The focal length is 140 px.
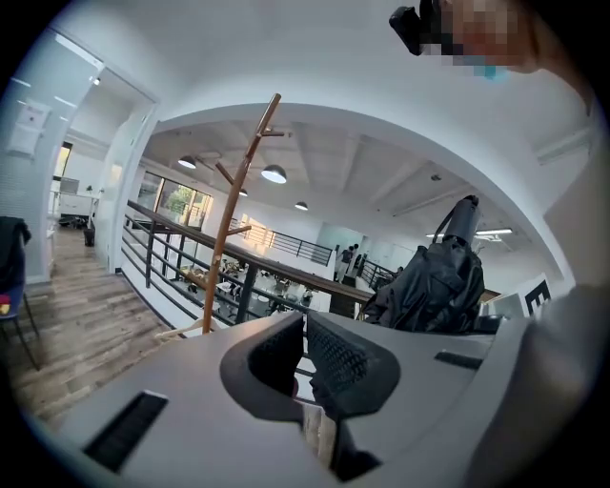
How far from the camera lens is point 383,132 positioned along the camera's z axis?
0.903 m

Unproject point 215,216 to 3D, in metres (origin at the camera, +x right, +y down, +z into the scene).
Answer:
(-4.039, -1.135, 5.886)

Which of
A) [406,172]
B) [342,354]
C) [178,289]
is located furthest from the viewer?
[406,172]

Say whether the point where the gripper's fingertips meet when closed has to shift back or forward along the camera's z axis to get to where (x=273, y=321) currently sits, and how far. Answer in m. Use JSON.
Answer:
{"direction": "back", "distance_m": 0.024}

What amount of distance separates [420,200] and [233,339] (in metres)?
5.458

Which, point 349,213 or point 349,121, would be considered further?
point 349,213

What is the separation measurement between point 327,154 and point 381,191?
2204 mm

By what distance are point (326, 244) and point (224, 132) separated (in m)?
5.451

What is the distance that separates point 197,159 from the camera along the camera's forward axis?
3.766 metres

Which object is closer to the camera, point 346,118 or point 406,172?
point 346,118

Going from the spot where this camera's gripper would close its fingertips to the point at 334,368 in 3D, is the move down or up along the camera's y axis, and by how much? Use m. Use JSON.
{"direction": "down", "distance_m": 0.024}

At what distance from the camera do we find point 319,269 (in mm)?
6294

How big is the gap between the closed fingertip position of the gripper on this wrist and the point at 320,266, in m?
6.372

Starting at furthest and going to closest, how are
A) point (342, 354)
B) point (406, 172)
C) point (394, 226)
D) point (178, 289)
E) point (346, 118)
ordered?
point (394, 226)
point (406, 172)
point (178, 289)
point (346, 118)
point (342, 354)

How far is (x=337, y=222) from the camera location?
5728mm

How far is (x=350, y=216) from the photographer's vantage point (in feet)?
18.470

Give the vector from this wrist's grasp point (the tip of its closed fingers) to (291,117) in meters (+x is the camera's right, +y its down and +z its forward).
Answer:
(-0.131, -1.157, 0.933)

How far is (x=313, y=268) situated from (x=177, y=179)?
671.9 cm

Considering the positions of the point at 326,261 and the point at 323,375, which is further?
the point at 326,261

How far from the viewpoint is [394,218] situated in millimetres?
5466

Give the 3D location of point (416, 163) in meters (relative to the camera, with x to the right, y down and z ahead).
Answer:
(2.431, -1.706, 2.438)

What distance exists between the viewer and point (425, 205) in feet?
12.529

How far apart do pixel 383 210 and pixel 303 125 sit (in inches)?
179.50

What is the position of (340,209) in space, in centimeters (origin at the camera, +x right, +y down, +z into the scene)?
(142.6, -130.6, 558.8)

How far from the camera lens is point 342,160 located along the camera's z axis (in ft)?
10.950

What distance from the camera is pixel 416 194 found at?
11.942 feet
